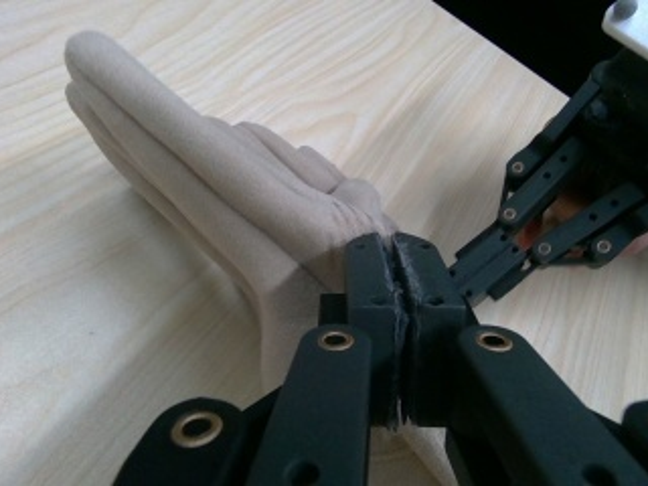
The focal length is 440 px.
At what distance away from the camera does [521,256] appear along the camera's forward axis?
0.595 ft

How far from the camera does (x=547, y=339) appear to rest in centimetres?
22.5

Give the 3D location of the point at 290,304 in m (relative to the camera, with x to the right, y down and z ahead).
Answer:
(-0.009, 0.018, 0.128)

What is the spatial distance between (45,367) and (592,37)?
53.3cm

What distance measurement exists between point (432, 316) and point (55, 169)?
17.5 cm

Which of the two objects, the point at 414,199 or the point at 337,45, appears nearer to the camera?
the point at 414,199

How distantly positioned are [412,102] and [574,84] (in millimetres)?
280

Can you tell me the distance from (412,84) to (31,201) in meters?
0.248

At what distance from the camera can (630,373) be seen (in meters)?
0.231

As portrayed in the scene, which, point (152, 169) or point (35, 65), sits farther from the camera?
point (35, 65)

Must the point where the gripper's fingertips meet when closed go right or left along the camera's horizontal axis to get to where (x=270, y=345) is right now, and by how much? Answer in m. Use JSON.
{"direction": "left", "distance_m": 0.032}

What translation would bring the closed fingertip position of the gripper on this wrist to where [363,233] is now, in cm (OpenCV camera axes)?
(-0.5, -1.0, 1.0)

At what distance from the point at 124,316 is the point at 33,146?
86mm

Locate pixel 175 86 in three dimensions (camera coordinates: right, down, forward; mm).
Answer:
(-78, -82, 234)

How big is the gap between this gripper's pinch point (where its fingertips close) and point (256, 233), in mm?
40

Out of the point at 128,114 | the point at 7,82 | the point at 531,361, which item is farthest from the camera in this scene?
the point at 7,82

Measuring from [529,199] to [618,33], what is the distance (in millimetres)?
69

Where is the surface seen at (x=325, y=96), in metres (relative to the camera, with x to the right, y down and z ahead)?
(0.001, -0.091, 0.274)

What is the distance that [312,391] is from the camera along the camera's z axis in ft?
0.198

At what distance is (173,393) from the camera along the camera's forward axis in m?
0.155

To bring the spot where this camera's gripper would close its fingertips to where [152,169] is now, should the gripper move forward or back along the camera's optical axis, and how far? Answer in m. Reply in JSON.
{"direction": "forward", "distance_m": 0.022}

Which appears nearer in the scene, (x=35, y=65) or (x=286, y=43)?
(x=35, y=65)

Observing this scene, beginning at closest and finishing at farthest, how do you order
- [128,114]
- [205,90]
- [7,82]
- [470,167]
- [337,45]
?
[128,114] → [7,82] → [205,90] → [470,167] → [337,45]

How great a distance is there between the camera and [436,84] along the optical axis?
32.9 cm

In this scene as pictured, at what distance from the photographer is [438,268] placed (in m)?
0.092

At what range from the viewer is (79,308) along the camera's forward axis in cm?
16.1

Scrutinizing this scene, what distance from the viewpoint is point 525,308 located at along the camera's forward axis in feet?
0.760
